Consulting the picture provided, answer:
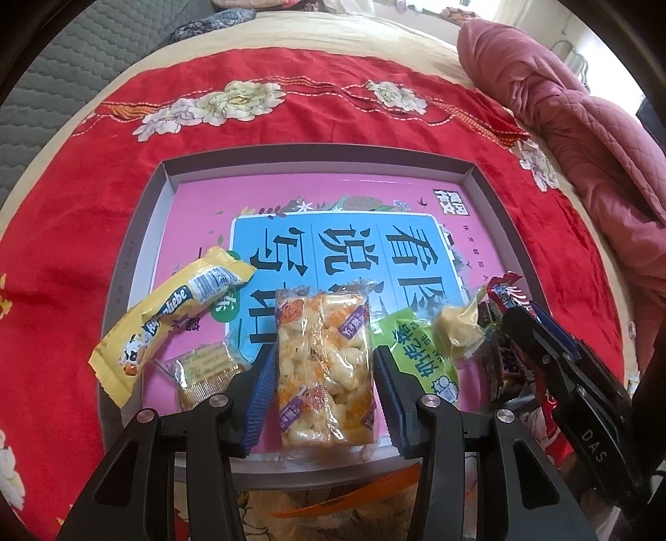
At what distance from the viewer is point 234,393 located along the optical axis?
8.1 cm

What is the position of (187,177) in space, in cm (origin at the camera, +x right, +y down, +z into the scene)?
(-12.4, -9.6, 18.8)

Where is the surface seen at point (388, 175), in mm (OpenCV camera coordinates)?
(57, -103, 221)

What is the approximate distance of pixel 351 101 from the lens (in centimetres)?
26.6

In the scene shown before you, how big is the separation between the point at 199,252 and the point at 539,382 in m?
0.241

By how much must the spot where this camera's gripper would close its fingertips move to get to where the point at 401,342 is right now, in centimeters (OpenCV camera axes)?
(4.6, 0.1, 2.3)

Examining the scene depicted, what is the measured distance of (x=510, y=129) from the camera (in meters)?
0.284

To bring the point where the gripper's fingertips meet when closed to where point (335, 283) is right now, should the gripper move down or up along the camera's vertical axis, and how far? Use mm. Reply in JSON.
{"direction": "up", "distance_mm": 36}

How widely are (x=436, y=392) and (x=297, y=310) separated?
0.308ft

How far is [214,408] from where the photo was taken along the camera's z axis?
2.79 inches

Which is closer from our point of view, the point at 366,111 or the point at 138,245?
the point at 138,245

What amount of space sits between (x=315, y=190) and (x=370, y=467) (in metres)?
0.199

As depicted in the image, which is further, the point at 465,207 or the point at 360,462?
the point at 465,207

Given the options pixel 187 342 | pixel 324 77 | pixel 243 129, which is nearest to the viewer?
pixel 187 342

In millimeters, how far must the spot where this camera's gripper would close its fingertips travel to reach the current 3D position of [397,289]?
71

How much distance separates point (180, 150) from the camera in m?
0.213

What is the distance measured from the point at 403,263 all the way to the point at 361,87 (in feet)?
0.952

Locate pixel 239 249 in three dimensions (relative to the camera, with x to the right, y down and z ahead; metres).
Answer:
(-0.062, -0.025, 0.172)

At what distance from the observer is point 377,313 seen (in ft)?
0.532

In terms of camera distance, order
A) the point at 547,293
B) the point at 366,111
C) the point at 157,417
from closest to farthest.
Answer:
the point at 157,417, the point at 547,293, the point at 366,111

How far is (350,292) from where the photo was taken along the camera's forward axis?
134 millimetres

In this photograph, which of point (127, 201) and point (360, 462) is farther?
point (127, 201)

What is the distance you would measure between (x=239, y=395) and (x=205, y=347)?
0.049 m

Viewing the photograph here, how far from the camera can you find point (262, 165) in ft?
0.647

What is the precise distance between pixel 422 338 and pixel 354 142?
197 millimetres

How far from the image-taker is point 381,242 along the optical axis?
0.616 feet

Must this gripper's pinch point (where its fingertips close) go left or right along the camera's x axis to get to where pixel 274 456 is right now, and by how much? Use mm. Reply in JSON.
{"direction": "left", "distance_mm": 29}
